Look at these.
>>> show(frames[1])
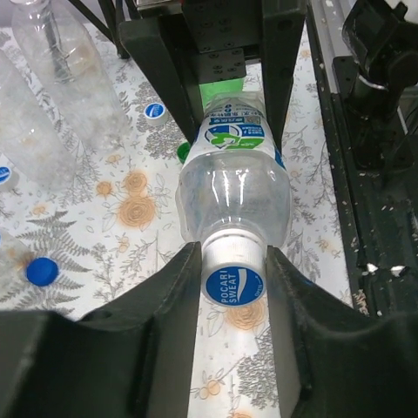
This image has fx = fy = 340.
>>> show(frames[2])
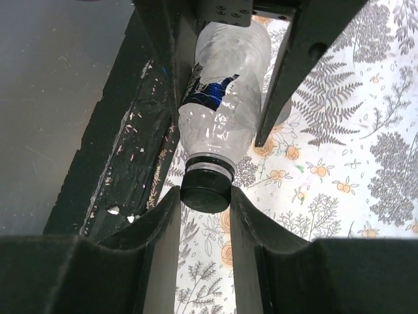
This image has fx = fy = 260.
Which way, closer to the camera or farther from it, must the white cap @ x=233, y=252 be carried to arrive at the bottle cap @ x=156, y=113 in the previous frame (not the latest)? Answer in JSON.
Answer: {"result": "farther"}
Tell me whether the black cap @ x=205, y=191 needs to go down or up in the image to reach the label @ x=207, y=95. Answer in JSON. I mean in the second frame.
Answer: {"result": "up"}
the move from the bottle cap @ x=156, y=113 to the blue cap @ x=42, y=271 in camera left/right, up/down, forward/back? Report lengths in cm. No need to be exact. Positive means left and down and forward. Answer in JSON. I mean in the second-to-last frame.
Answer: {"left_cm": 10, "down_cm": 20, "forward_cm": -9}
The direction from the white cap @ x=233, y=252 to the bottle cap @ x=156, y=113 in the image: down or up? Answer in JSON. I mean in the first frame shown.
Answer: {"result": "up"}
